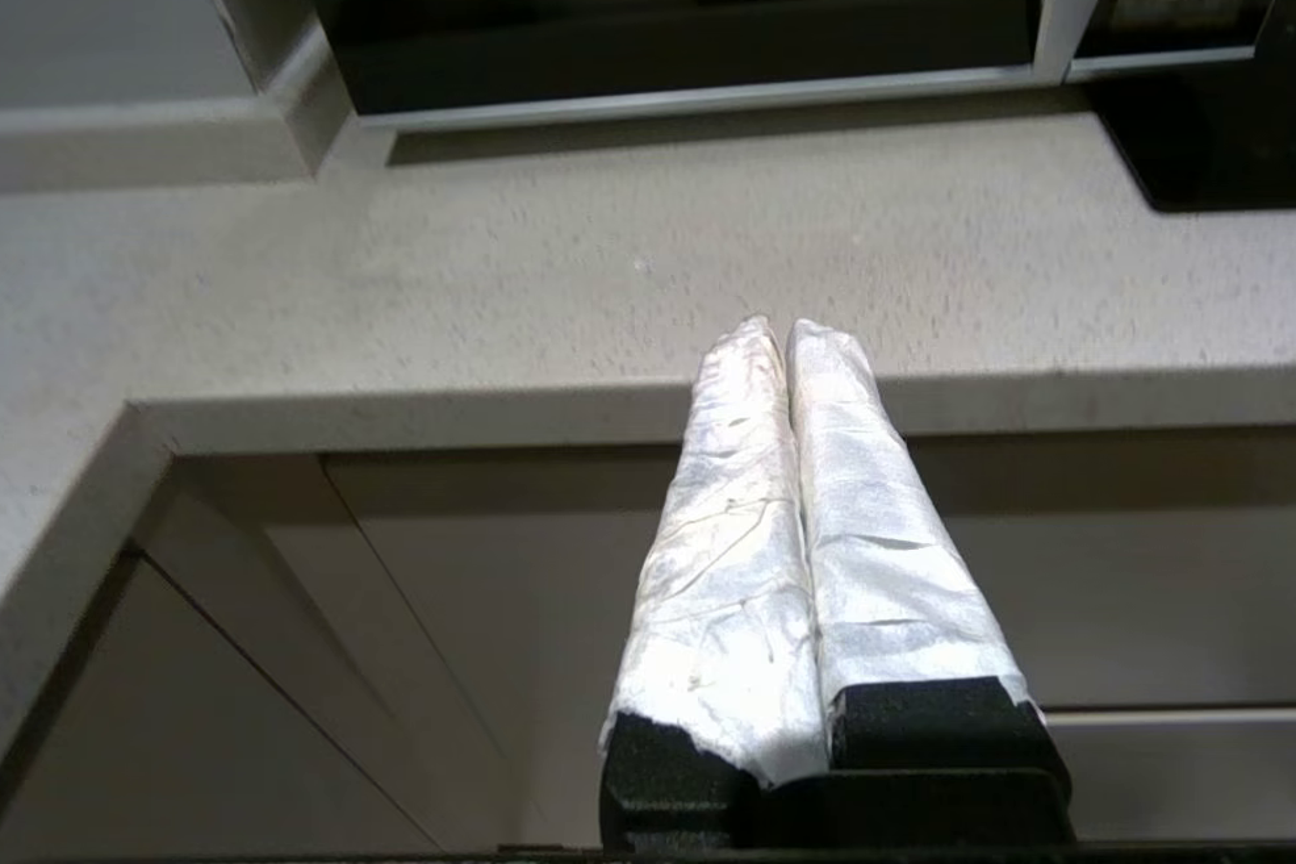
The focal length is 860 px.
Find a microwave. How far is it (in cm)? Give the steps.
Pixel: (508, 20)
Edges: (322, 23), (1263, 23)
Size in pixels = 1263 - 322 = 941 px
True size ≈ 47.9 cm
Distance = focal length * true size / size in pixels = 860 * 47.9 / 941 = 43.8 cm
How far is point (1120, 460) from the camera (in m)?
0.414
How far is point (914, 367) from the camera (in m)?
0.348
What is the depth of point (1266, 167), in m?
0.417
